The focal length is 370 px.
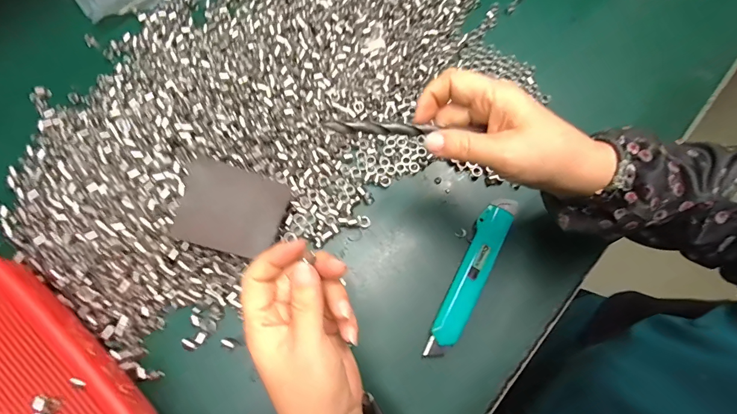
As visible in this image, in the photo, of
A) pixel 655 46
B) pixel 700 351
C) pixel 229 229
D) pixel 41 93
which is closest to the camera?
pixel 700 351

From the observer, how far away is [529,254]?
1.165 feet

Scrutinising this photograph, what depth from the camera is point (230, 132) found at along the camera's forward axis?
337 mm

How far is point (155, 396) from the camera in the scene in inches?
12.29

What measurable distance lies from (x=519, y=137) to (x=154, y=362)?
347 mm

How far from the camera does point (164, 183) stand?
322mm

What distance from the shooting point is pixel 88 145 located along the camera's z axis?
357 mm

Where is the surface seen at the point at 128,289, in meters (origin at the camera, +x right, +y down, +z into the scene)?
(-0.206, 0.071, 0.319)

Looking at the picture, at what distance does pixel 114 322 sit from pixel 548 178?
1.197 ft

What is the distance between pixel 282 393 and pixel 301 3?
374 millimetres

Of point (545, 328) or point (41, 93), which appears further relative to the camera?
point (41, 93)

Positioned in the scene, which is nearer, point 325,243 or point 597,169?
point 597,169

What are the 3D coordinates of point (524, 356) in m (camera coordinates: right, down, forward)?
(0.139, 0.133, 0.330)

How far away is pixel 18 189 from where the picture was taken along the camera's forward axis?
1.178ft

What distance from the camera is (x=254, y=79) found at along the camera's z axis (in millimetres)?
356

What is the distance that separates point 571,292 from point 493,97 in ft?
0.699

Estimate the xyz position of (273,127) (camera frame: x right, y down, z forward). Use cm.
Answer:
(-8.9, -7.5, 34.9)

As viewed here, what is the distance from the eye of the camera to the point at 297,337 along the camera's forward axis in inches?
8.37

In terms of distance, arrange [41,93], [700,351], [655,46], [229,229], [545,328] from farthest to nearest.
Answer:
1. [655,46]
2. [41,93]
3. [545,328]
4. [229,229]
5. [700,351]

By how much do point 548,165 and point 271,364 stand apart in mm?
204

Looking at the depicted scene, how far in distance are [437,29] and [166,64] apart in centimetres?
29.6

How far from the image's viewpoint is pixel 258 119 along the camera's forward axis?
349 millimetres

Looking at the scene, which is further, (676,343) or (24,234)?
(24,234)
